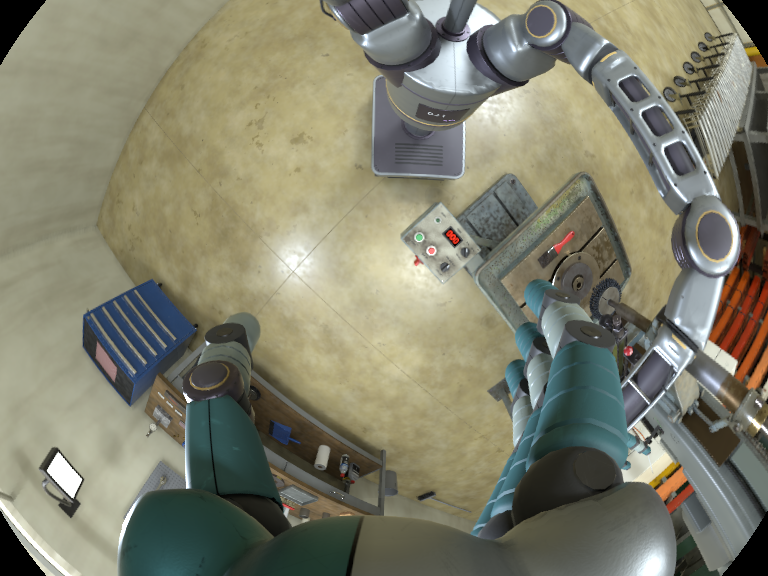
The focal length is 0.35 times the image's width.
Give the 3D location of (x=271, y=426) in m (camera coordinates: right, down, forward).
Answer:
(-1.070, 1.317, 2.154)

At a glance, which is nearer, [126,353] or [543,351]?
[543,351]

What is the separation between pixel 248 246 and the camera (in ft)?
6.056

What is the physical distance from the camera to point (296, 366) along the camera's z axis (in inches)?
86.18

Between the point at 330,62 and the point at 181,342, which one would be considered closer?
the point at 330,62

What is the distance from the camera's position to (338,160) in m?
1.634

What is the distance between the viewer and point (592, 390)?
60 mm

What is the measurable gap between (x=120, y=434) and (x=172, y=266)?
5.079 ft

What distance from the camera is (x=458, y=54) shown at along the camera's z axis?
0.458 m

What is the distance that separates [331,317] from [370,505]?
171.2 centimetres

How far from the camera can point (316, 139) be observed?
1.585 metres

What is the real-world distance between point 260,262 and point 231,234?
335 millimetres

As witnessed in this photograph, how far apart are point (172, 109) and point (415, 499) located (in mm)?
5344

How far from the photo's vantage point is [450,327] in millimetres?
2013

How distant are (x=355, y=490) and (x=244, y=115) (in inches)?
151.94

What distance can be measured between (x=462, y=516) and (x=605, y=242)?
471.3 cm

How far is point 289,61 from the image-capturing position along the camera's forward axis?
136.8 centimetres

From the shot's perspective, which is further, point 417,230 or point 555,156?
point 555,156

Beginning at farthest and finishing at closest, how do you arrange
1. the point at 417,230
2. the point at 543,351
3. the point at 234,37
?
the point at 234,37 → the point at 417,230 → the point at 543,351

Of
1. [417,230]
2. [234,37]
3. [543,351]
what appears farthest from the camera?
[234,37]

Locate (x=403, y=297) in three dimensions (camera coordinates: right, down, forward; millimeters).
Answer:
(142, 69, 1942)

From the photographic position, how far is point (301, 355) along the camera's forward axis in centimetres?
214.6

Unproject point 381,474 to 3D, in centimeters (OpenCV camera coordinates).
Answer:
(-2.5, 186.1, 222.2)
